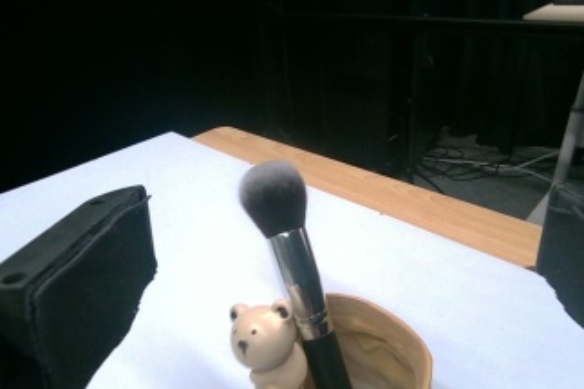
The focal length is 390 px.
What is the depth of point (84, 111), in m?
1.089
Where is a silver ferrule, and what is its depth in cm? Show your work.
Position in the image: (292, 248)
Edge pixels: (286, 231), (320, 334)
Size in pixels = √((320 - 286)² + (334 - 231)²) = 108 px
Real size ≈ 4.9 cm
Distance = focal length × real size / size in pixels = 390 × 4.9 / 108 = 17.7 cm
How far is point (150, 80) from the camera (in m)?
1.219
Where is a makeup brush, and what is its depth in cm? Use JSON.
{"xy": [273, 189], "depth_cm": 18.5}
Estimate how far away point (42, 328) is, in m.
0.056
